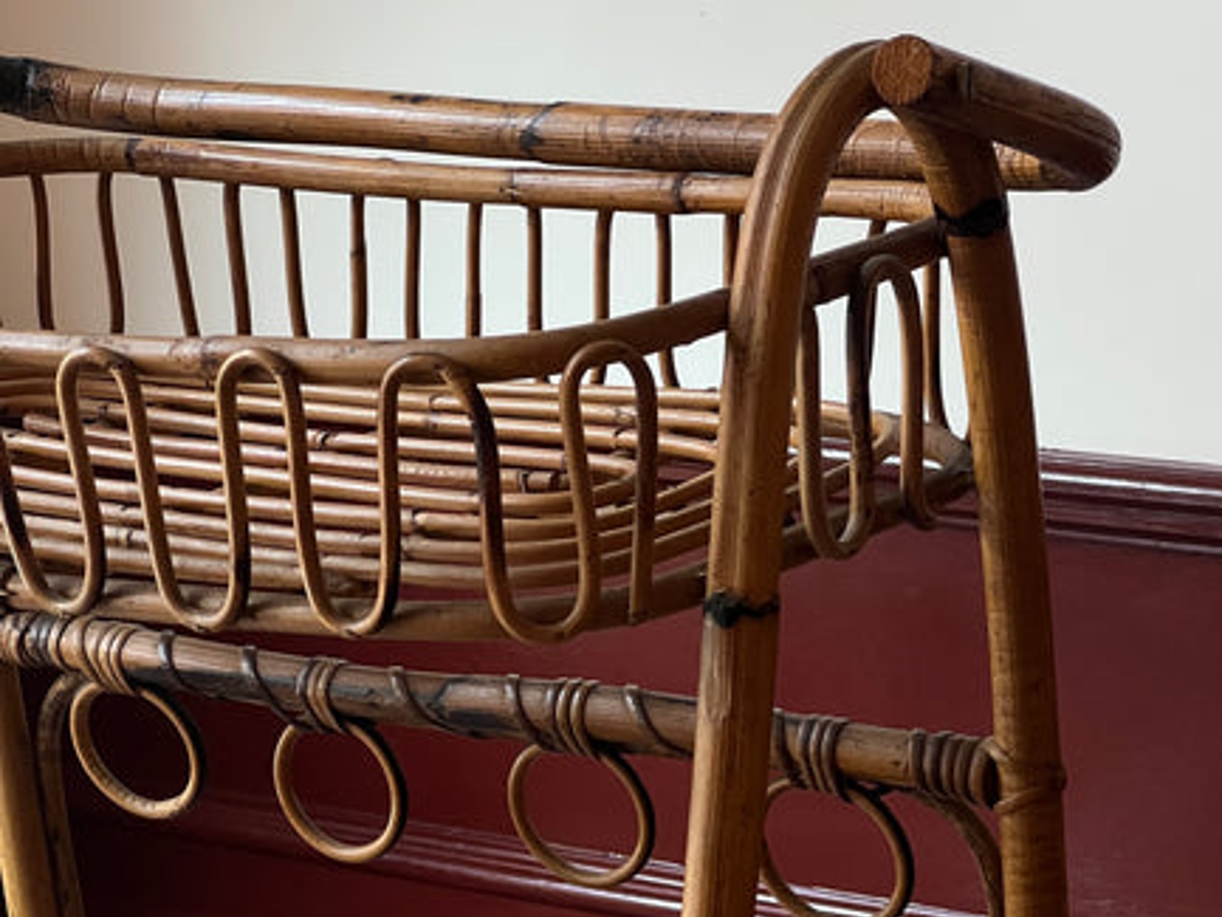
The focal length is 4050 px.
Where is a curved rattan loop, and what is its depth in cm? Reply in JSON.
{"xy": [585, 481], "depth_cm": 172.8}
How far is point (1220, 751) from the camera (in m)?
2.84
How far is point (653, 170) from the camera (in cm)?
210.1
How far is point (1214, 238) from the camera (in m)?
2.73
